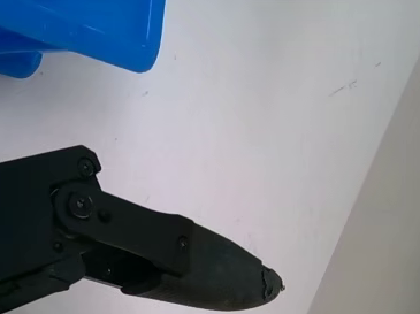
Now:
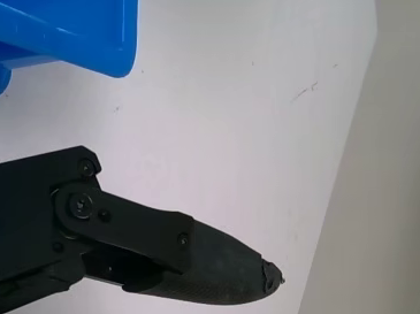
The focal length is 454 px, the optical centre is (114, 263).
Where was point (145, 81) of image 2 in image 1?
[175, 70]
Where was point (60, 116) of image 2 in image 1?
[87, 101]
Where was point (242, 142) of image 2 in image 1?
[268, 137]
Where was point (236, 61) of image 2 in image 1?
[271, 55]
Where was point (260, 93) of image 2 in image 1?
[293, 89]
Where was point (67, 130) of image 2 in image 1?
[92, 115]
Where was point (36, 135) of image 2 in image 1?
[62, 117]
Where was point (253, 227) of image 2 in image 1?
[271, 222]
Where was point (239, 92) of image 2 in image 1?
[271, 87]
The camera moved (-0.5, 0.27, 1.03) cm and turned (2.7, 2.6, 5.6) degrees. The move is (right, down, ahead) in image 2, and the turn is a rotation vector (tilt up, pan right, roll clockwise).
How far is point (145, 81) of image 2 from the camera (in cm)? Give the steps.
In image 1: (175, 70)
Lens distortion: small
Without the rotation = (175, 70) rotated by (-2.7, -2.6, -5.6) degrees = (136, 92)
Disparity in y = 92 - 81 = 11 px
Pixels from centre = 92 - 263 = -171 px
Depth = (focal length * move down - pixels from centre * move ahead) / disparity = (454 * 0.27 - (-171) * 1.03) / 11 = (122.58 - (-176.13)) / 11 = 298.71 / 11 = 27.2 cm
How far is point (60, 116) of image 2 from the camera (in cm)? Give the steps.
In image 1: (87, 101)
Lens distortion: small
Without the rotation = (87, 101) rotated by (-2.7, -2.6, -5.6) degrees = (52, 128)
Disparity in y = 128 - 116 = 12 px
Pixels from centre = 128 - 263 = -135 px
Depth = (focal length * move down - pixels from centre * move ahead) / disparity = (454 * 0.27 - (-135) * 1.03) / 12 = (122.58 - (-139.05)) / 12 = 261.63 / 12 = 21.8 cm
